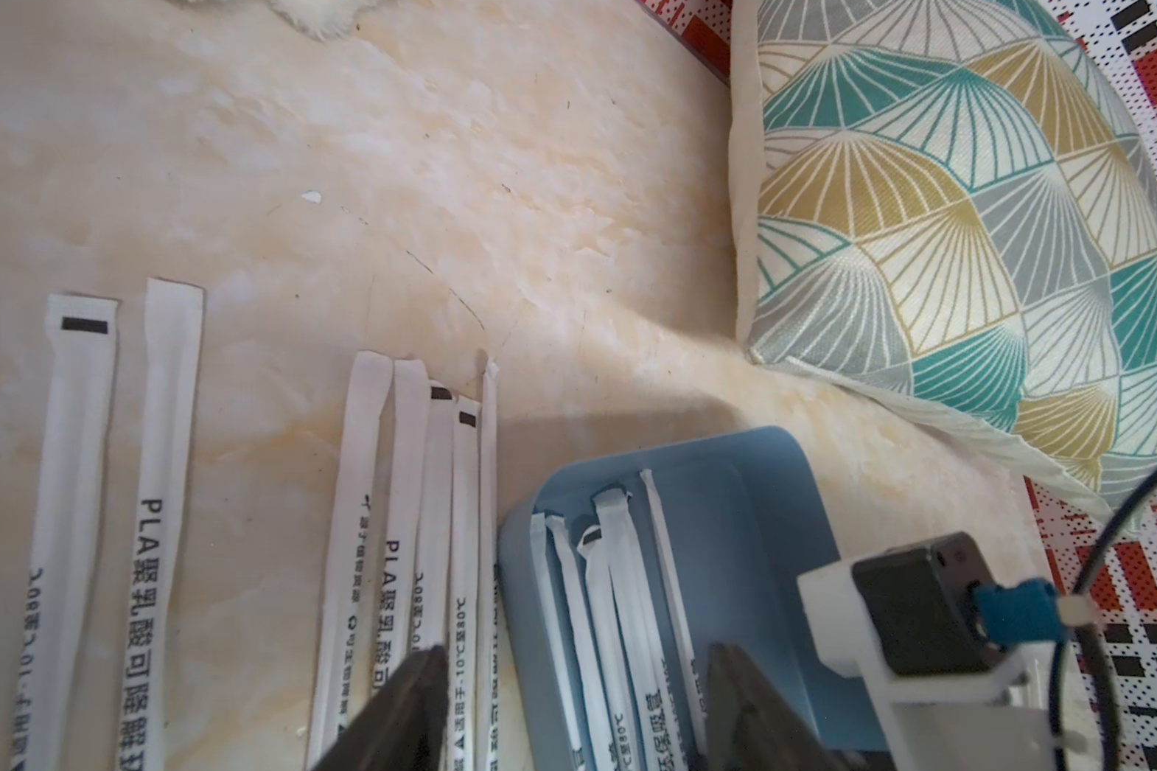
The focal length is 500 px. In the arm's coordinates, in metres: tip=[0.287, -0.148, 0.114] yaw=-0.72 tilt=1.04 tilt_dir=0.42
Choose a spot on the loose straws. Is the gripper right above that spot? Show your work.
Loose straws: at (165, 491)
Spot straight below the gripper: (405, 659)
Offset right in the image: about -0.078 m
Offset up in the image: about 0.043 m
Image right, in the arm's axes = (cos(yaw), sin(yaw)) = (cos(-0.72), sin(-0.72)) = (0.752, -0.659)
Image up, in the arm's axes = (-sin(yaw), cos(yaw)) = (0.659, 0.752)
Move = offset right * image right + offset up * image up = -0.078 * (0.752, -0.659) + 0.043 * (0.659, 0.752) = (-0.030, 0.084) m
Target = tip + move = (0.287, -0.148) + (-0.030, 0.084) = (0.257, -0.064) m
Distance to move = sqrt((-0.030)^2 + 0.084^2) = 0.089 m
Lined up (within 0.02 m)? 0.089 >= 0.02, so no
